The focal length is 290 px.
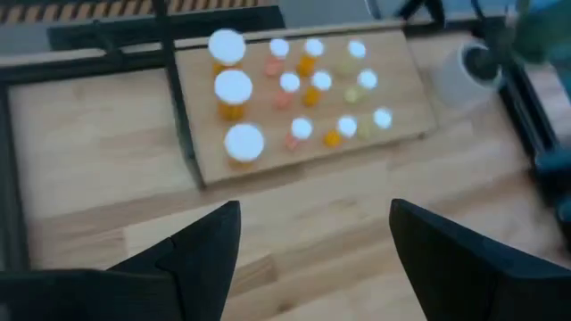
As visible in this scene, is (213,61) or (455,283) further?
(213,61)

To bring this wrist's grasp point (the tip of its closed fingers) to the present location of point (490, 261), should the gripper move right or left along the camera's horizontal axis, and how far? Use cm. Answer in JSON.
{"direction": "right", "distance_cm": 3.3}

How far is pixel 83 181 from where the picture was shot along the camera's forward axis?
0.390m

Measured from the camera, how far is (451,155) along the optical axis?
1.759ft

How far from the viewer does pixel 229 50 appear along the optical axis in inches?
14.00

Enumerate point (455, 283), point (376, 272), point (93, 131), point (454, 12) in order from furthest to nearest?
1. point (454, 12)
2. point (376, 272)
3. point (93, 131)
4. point (455, 283)

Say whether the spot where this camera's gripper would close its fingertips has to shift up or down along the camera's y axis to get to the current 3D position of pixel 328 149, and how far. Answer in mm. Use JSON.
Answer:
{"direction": "up", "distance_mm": 40}

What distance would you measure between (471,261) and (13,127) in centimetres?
52.7

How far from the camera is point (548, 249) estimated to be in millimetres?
538

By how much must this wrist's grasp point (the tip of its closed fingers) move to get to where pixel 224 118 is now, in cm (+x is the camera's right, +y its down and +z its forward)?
(-9.9, -8.2, 29.4)

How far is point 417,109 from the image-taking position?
0.484 metres

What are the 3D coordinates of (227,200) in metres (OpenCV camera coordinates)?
(-0.089, 0.054, 0.428)

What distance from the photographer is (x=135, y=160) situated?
1.348 ft

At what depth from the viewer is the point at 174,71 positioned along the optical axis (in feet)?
1.317

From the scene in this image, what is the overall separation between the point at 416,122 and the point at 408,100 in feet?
0.133

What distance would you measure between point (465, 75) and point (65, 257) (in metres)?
0.671

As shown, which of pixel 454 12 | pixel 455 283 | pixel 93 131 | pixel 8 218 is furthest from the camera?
pixel 454 12

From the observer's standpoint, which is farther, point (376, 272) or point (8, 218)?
point (376, 272)

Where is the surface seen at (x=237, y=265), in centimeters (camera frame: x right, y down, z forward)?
(-7.2, 14.5, 41.1)

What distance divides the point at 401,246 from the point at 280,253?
0.351 metres

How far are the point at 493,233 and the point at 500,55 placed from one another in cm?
30.8

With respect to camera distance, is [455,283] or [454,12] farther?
[454,12]

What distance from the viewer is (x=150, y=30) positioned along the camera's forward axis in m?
0.443

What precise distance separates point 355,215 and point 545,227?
15.51 inches

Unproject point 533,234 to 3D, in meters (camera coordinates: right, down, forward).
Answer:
(0.460, 0.135, 0.537)

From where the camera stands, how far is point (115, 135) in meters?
0.412

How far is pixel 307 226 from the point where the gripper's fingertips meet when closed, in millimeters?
346
